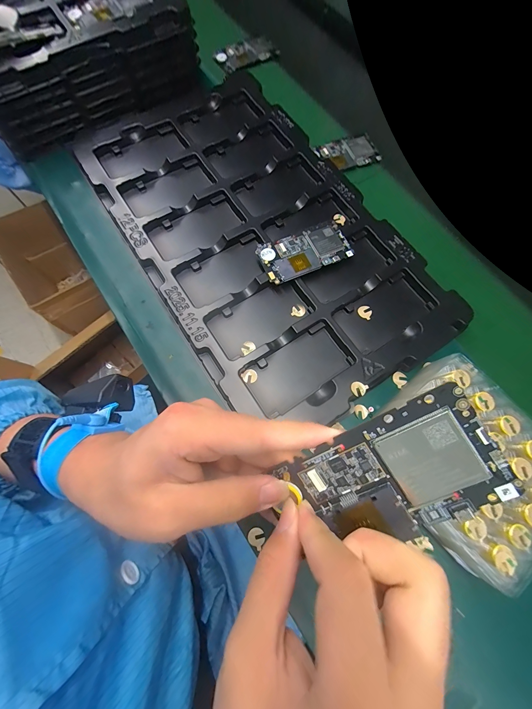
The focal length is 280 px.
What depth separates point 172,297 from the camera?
35.7cm

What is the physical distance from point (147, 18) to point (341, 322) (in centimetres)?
53.5

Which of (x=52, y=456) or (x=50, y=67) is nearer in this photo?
(x=52, y=456)

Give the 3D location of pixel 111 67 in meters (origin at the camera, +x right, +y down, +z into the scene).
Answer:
(-0.234, -0.433, 0.420)

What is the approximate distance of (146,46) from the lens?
42.1cm

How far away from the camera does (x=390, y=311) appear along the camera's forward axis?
37.9 cm

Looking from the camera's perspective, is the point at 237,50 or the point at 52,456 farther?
the point at 237,50

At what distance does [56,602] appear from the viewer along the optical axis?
0.176 m

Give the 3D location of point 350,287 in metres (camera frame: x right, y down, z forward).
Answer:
(0.116, -0.092, 0.382)

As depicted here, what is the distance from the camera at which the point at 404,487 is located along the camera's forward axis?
0.150 metres

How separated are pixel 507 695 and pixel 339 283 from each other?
0.455m

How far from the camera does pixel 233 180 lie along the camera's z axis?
426 mm

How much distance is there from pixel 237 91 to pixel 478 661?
0.837 meters

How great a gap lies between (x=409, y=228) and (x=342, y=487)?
51.4 cm

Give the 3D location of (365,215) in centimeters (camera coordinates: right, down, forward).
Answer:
(14.9, -20.9, 41.7)

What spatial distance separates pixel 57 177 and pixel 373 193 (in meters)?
0.518

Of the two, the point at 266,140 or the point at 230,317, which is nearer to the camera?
the point at 230,317

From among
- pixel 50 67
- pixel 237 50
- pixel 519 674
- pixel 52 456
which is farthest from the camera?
pixel 237 50

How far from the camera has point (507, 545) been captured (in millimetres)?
251

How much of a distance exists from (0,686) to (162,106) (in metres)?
0.698

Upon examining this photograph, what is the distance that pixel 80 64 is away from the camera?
0.399 m

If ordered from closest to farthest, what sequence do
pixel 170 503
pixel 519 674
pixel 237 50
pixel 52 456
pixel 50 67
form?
pixel 170 503
pixel 52 456
pixel 519 674
pixel 50 67
pixel 237 50

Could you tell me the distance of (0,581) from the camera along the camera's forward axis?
15.6 cm
